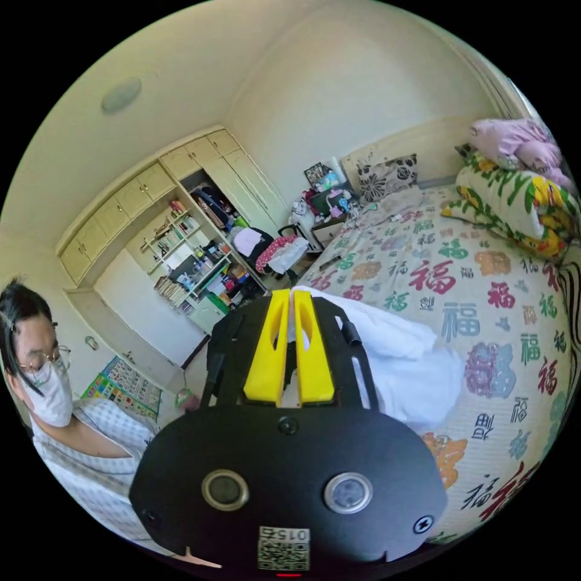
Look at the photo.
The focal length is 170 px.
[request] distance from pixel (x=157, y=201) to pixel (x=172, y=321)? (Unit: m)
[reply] Close to 1.691 m.
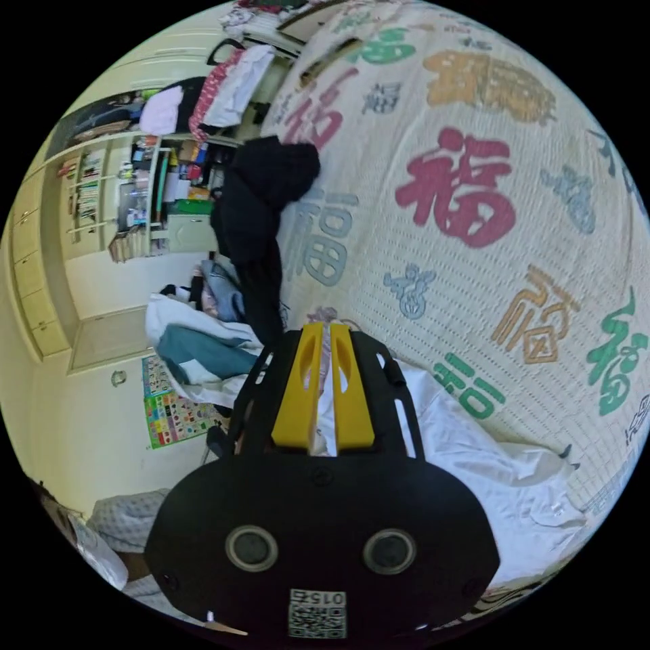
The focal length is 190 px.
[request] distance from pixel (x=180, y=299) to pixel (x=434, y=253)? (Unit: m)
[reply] Close to 0.451 m.
